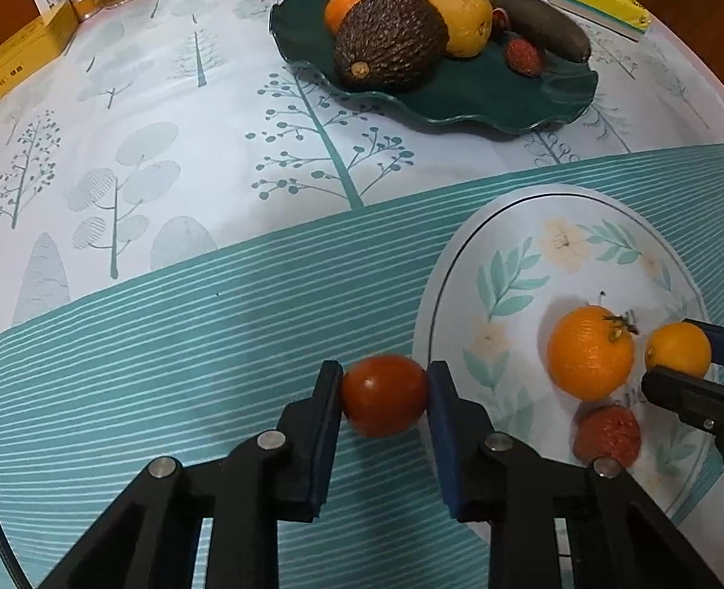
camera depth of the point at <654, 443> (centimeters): 13.2
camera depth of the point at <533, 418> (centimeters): 13.8
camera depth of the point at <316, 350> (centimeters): 14.6
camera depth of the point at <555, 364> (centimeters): 13.1
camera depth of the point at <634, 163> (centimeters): 19.5
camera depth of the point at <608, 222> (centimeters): 17.5
